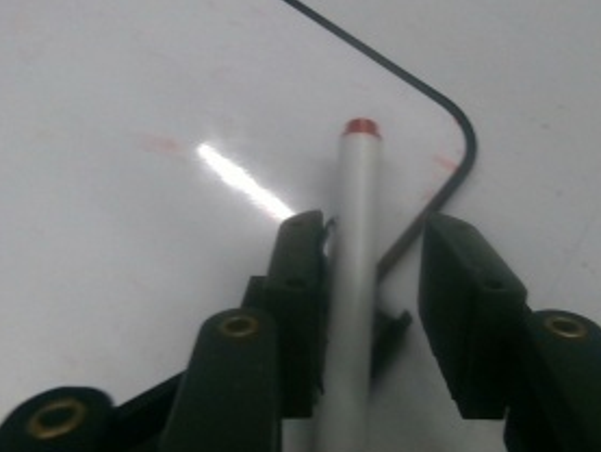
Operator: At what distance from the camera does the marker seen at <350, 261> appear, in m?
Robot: Its depth is about 0.093 m.
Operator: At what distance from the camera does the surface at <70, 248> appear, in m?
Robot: Its depth is about 0.115 m.
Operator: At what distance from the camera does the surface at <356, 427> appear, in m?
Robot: Its depth is about 0.083 m.
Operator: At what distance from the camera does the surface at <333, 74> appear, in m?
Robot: Its depth is about 0.146 m.
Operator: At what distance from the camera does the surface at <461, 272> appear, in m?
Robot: Its depth is about 0.077 m.
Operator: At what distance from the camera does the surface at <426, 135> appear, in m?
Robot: Its depth is about 0.137 m.
